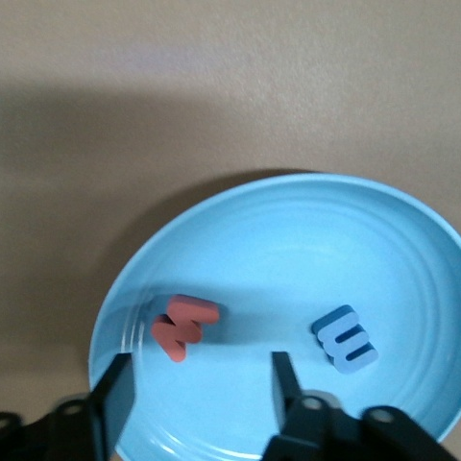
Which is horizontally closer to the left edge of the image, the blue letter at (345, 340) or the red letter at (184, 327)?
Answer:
the red letter
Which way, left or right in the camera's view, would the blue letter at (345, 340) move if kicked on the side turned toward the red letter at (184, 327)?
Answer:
right
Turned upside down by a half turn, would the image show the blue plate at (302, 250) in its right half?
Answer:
no
